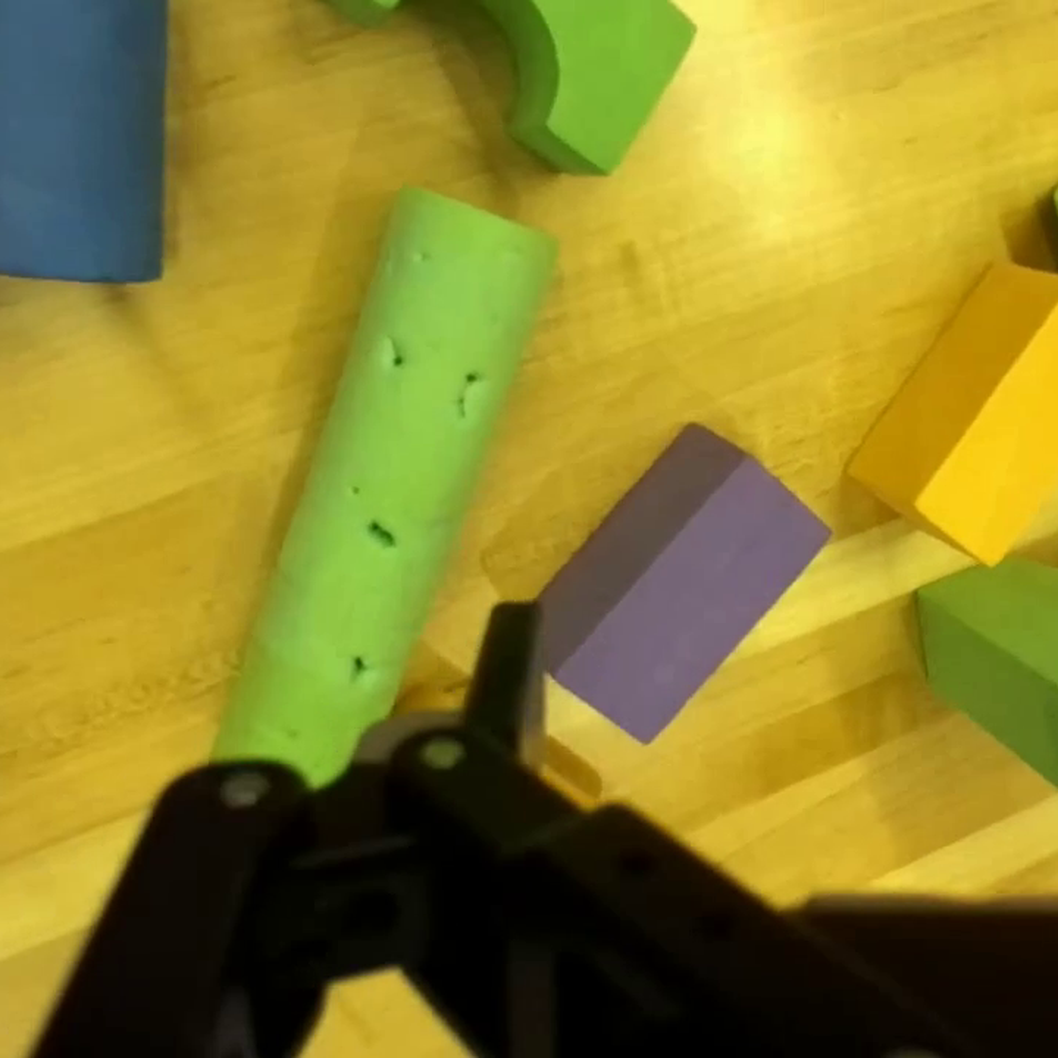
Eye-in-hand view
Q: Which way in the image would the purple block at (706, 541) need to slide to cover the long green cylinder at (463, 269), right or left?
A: left
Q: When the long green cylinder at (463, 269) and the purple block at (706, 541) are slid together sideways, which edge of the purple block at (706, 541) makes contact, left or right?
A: left
